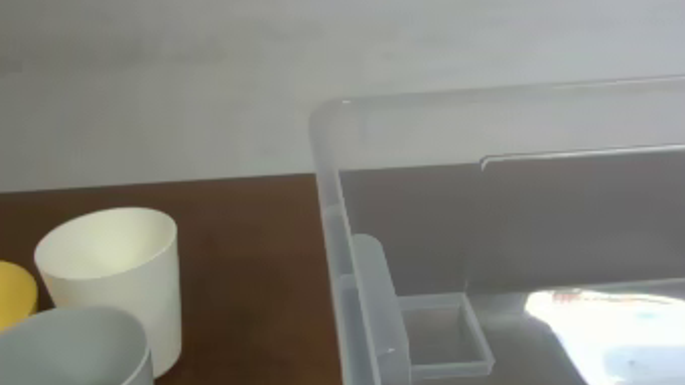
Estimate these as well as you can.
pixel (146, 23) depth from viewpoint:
57.5 cm
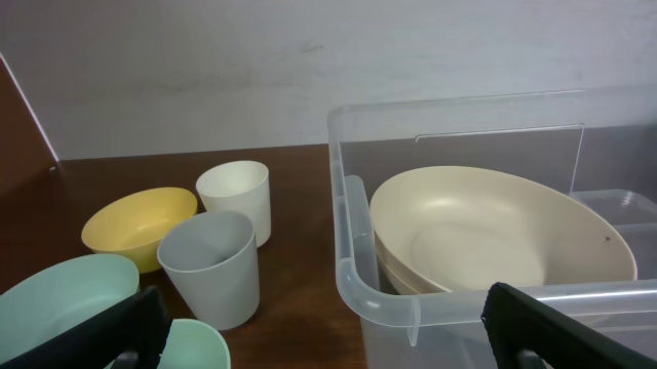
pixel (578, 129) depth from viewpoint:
37.6 cm
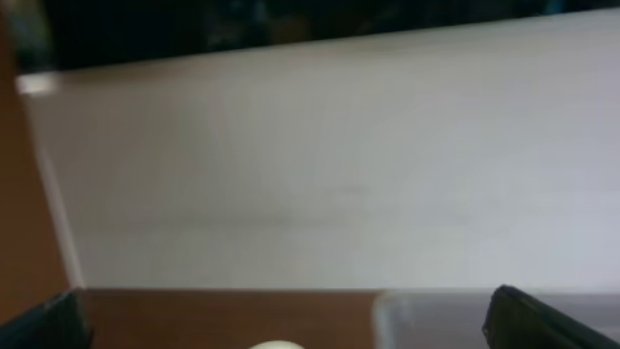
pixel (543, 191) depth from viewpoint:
60.5 cm
